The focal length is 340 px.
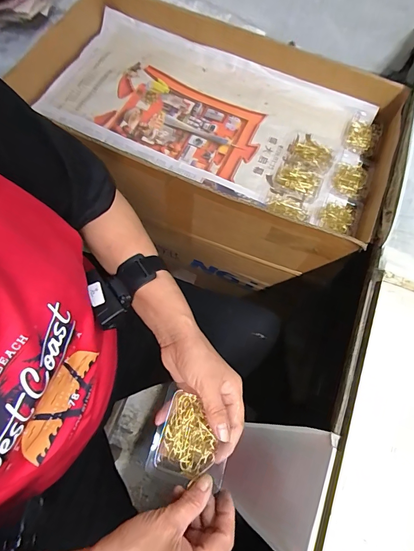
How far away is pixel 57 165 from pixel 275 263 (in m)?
0.380

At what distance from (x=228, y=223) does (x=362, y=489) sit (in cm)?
36.5

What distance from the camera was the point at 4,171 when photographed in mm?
259

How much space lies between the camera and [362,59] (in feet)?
2.204

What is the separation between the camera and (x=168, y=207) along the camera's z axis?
556 millimetres

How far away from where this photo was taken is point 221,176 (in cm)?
54.6

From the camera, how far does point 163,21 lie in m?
0.632

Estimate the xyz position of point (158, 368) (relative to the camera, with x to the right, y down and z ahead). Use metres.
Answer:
(-0.082, 0.157, 0.573)

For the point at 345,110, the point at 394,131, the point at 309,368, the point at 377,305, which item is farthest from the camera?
the point at 309,368

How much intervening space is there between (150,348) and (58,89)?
474 mm

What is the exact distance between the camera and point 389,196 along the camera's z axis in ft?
1.536

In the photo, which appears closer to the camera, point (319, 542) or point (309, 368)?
point (319, 542)

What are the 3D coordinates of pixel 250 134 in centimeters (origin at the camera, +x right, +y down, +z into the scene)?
(7.5, -24.5, 59.6)

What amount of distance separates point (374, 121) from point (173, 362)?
21.85 inches

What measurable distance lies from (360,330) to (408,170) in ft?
0.778

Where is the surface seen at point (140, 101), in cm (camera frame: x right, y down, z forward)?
(-11.7, -30.4, 59.8)

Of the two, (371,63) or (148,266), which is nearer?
(148,266)

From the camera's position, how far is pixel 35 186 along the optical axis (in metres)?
0.291

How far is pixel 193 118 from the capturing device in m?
0.599

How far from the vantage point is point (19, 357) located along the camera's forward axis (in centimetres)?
26.8

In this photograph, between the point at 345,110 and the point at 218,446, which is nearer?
the point at 218,446

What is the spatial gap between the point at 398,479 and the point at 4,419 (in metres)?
0.352

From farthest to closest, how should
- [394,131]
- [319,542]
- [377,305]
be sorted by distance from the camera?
[394,131] → [377,305] → [319,542]
